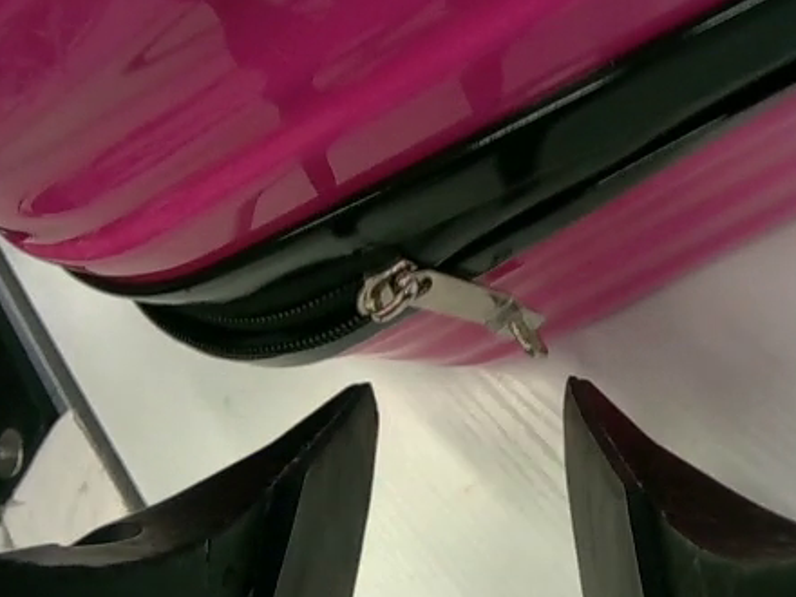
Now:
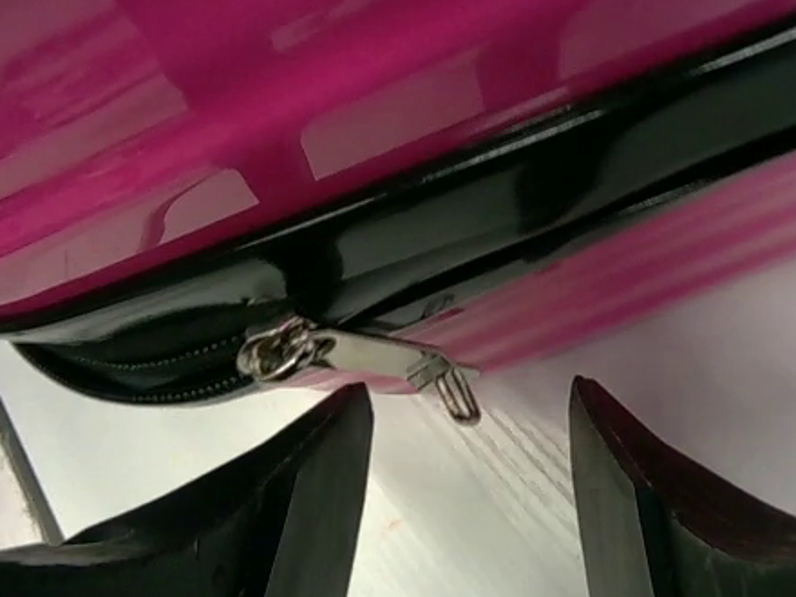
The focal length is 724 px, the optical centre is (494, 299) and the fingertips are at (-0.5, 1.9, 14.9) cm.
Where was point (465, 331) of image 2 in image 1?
[526, 283]
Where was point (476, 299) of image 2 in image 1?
[528, 252]
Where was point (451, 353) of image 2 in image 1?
[521, 301]
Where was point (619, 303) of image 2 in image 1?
[660, 259]
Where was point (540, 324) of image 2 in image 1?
[591, 280]
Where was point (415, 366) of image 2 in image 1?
[491, 312]
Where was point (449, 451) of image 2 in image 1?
[512, 413]
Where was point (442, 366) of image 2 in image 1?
[513, 311]
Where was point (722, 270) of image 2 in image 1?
[749, 227]
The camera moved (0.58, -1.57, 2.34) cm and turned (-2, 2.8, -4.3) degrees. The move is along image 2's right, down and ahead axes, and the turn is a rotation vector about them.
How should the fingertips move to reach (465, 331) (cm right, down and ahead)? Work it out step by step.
Same point in image 1: (526, 283)
Lens distortion: small
Corrected for the turn = (526, 283) rotated by (2, -2.8, 4.3) degrees = (493, 259)
Disparity in y = 259 − 331 = -72 px
Pixels from centre = 259 − 299 = -40 px
Depth = (focal length × move down − pixels from centre × move ahead) ÷ disparity = (724 × (-1.57) − (-40) × 2.34) ÷ (-72) = (-1136.68 − (-93.6)) ÷ (-72) = -1043.08 ÷ (-72) = 14.5 cm
Right of the camera = (x − centre x) × depth ÷ focal length = (465 − 494) × 14.5 ÷ 724 = -0.6 cm
Down from the camera = (y − centre y) × depth ÷ focal length = (331 − 299) × 14.5 ÷ 724 = 0.6 cm
Offset = (right, down, depth) − fingertips = (-0.6, 0.6, 14.5) − (-0.5, 1.9, 14.9) = (-0.1, -1.3, -0.4) cm
Is that point where the fingertips would close? maybe
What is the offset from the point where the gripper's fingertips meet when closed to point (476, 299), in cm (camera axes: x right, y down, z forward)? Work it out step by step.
Same point in image 1: (528, 252)
Lens distortion: small
Corrected for the turn = (528, 252) rotated by (2, -2.8, 4.3) degrees = (497, 228)
Disparity in y = 228 − 299 = -71 px
Pixels from centre = 228 − 299 = -71 px
Depth = (focal length × move down − pixels from centre × move ahead) ÷ disparity = (724 × (-1.57) − (-71) × 2.34) ÷ (-71) = (-1136.68 − (-166.14)) ÷ (-71) = -970.54 ÷ (-71) = 13.7 cm
Right of the camera = (x − centre x) × depth ÷ focal length = (476 − 494) × 13.7 ÷ 724 = -0.3 cm
Down from the camera = (y − centre y) × depth ÷ focal length = (299 − 299) × 13.7 ÷ 724 = 0.0 cm
Offset = (right, down, depth) − fingertips = (-0.3, 0.0, 13.7) − (-0.5, 1.9, 14.9) = (0.2, -1.9, -1.2) cm
Is that point where the fingertips would close? no
